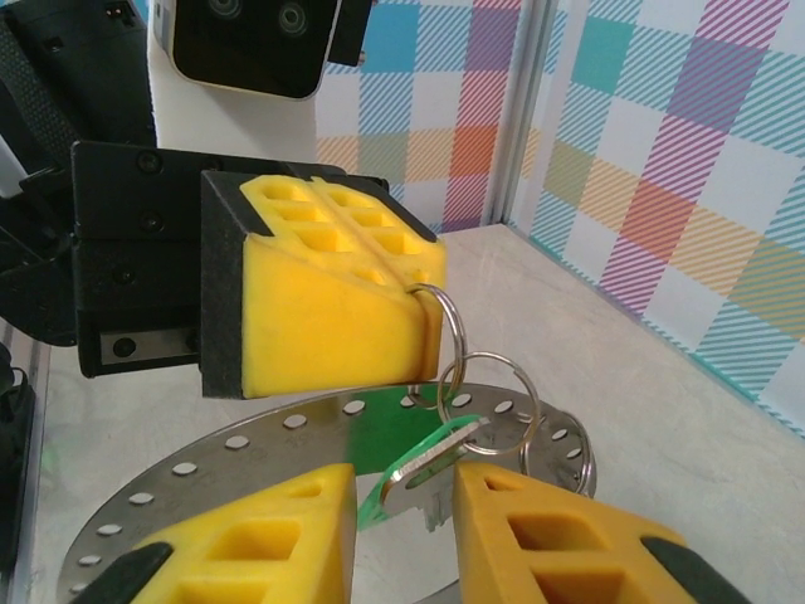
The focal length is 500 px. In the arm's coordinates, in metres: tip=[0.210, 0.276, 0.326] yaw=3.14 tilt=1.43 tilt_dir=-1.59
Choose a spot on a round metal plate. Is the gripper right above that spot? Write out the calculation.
Round metal plate: pixel (278, 446)
Going straight down, the gripper lands at: (403, 494)
Error right in the picture: about -0.028 m
Error up in the picture: about 0.021 m
Picture right, in the arm's axes = (cos(yaw), sin(yaw)) = (cos(3.14), sin(3.14)) = (-1.000, 0.002)
Picture up, in the arm's axes = (-sin(yaw), cos(yaw)) = (-0.002, -1.000)
Move = error right * picture right + error up * picture up = -0.028 * (-1.000, 0.002) + 0.021 * (-0.002, -1.000) = (0.028, -0.021) m
New position = tip + move = (0.210, 0.276) + (0.028, -0.021) = (0.238, 0.255) m
Distance to move = sqrt(0.028^2 + (-0.021)^2) = 0.035 m
Lined up (within 0.02 m)? 0.035 >= 0.02, so no
